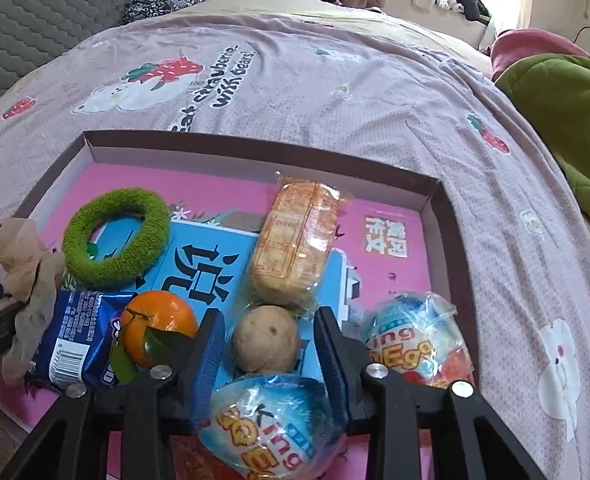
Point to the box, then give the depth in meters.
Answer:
(440, 194), 0.191 meters

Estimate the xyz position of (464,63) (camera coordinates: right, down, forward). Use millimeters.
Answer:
(405, -406, 503)

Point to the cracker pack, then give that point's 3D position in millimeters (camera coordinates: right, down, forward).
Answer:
(295, 244), at (0, 2, 148)

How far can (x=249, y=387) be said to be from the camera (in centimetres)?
9.1

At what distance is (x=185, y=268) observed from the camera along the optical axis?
0.16 m

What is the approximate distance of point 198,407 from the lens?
0.07 metres

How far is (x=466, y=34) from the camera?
1.72m

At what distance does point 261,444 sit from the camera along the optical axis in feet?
0.24

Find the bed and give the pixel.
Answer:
(345, 76)

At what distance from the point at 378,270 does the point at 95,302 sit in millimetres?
161

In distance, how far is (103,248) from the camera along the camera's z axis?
0.535 ft

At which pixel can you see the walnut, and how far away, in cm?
(266,339), 11.8 cm

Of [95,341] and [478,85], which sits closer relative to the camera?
[95,341]

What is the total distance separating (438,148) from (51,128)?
0.44 metres

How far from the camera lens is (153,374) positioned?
6.7cm

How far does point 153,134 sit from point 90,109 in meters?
0.16

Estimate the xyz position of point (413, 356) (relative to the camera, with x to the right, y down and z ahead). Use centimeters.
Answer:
(4.5, 4.3, 9.8)

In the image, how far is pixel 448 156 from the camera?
0.26m

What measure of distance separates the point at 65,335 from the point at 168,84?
1.016ft

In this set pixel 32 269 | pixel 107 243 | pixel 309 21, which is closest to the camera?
pixel 32 269

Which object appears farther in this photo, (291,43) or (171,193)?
(291,43)
